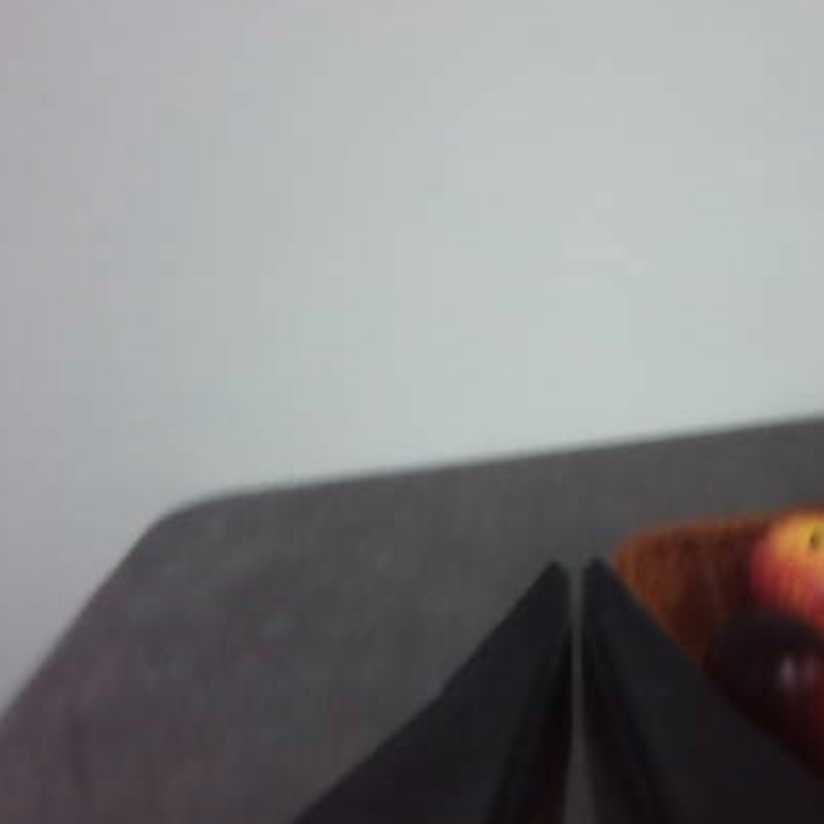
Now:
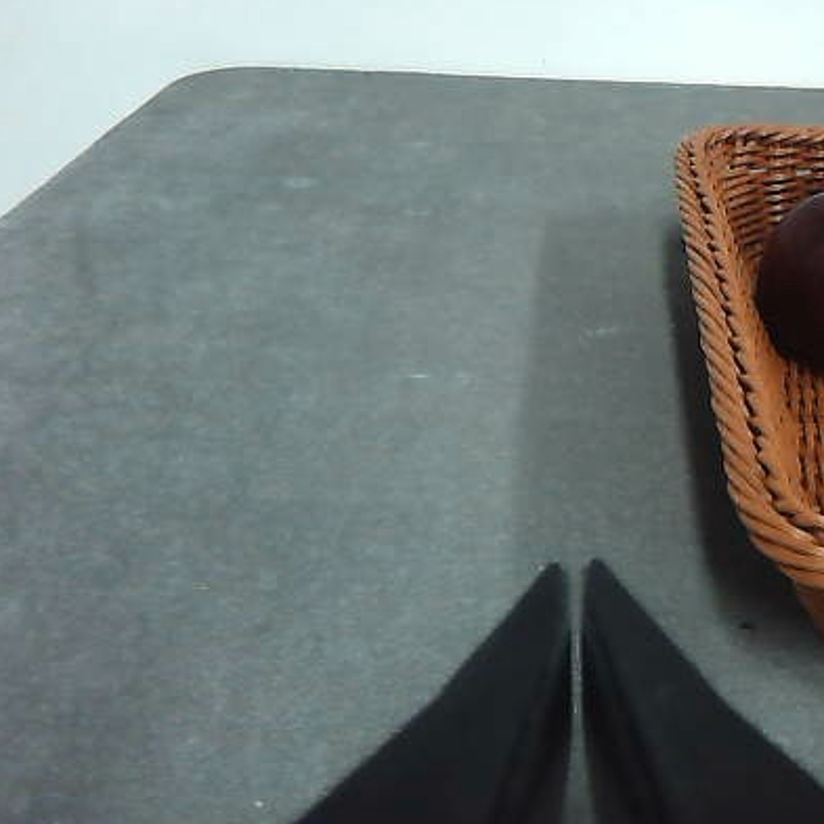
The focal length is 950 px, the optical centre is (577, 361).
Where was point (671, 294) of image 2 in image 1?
hidden
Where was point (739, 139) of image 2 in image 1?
[668, 539]
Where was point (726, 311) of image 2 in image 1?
hidden
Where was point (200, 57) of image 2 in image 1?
[175, 493]
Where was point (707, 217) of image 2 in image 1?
hidden
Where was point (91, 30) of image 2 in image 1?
[72, 487]
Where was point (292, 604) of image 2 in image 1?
out of view
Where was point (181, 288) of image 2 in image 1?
[171, 777]
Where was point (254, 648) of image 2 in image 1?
out of view
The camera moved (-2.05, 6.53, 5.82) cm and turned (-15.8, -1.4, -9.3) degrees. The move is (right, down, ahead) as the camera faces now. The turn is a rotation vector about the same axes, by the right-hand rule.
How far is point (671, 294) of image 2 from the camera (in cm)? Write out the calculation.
Match in image 1: hidden, so can't triangulate
Depth by eye ≈ 42.9 cm
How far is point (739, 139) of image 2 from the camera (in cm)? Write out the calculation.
Match in image 1: (668, 539)
Lens distortion: small
Without the rotation = (668, 539) rotated by (15.8, 1.4, 9.3) degrees = (682, 290)
Shift in y = 290 - 139 = 151 px
Pixels from centre = 290 - 361 = -71 px
Depth = (focal length * move down - pixels from centre * move ahead) / shift = (950 * 6.53 - (-71) * 5.82) / 151 = (6203.5 - (-413.22)) / 151 = 6616.72 / 151 = 43.8 cm
